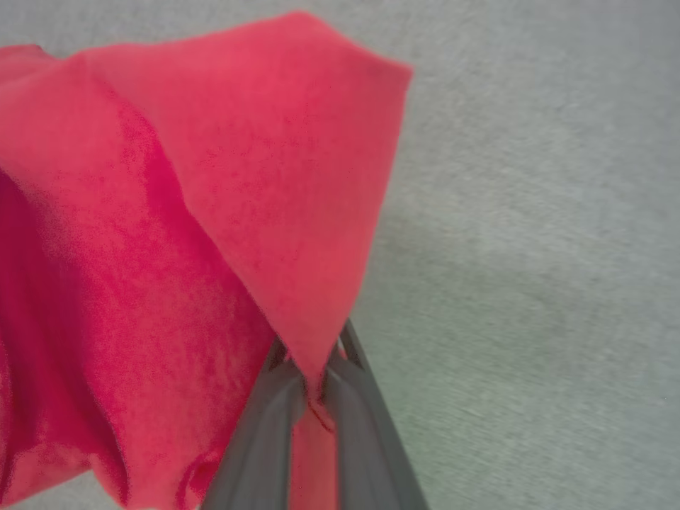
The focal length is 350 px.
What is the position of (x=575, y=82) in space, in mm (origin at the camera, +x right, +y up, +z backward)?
(109, 80, -169)

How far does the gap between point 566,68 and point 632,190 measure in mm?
64

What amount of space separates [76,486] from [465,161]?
0.231m

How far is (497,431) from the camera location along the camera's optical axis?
152 millimetres

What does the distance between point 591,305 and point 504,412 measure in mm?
59

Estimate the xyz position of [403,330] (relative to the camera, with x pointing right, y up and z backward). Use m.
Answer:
(0.027, -0.032, -0.152)

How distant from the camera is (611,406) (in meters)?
0.156

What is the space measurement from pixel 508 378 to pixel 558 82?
136mm

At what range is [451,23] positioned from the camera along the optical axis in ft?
0.553

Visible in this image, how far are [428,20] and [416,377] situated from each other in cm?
16.4

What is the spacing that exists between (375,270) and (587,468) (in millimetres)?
122

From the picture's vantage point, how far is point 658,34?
0.585ft

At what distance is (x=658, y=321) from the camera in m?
0.160

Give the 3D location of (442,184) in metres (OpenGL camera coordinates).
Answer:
(0.044, 0.031, -0.157)

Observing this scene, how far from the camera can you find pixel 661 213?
6.47 inches

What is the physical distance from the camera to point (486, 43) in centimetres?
16.8

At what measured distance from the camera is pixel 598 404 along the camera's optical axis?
0.509 feet

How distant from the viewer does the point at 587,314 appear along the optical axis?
15.7cm
